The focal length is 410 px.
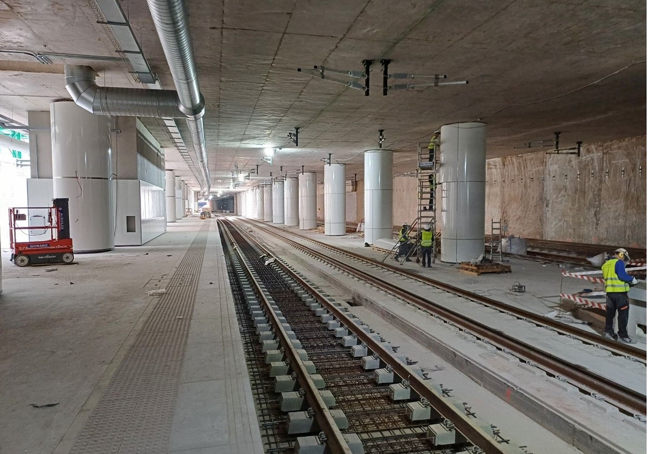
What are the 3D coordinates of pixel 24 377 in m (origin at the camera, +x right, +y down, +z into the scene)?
(-3.18, 1.60, 4.36)

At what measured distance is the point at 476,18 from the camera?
6.67m

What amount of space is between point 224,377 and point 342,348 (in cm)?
239

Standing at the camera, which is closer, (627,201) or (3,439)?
(3,439)

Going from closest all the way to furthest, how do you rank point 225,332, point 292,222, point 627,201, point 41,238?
point 225,332 → point 41,238 → point 627,201 → point 292,222

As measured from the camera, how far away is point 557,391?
15.2ft

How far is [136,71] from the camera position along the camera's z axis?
9.27 m

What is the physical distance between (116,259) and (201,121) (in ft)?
17.7

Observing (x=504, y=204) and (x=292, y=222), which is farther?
(x=292, y=222)

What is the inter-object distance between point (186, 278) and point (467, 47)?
323 inches

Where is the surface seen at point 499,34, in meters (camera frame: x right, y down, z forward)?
(3.11, -3.41, 7.26)

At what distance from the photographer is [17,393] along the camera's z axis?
13.1 ft

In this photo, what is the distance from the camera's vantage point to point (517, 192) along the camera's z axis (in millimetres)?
25328

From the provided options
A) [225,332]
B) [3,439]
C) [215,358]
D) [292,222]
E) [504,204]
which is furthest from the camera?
[292,222]

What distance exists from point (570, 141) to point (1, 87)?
22948 mm

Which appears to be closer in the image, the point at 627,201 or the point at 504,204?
the point at 627,201

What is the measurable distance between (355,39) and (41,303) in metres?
7.59

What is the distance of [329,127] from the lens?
1619 cm

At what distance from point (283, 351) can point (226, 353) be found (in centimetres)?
106

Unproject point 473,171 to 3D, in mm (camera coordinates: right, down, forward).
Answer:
(5017, -1878, 13766)

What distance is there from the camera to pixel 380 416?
4336 mm

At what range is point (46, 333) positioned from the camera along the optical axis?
5.84 metres

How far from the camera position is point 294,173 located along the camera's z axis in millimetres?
38219
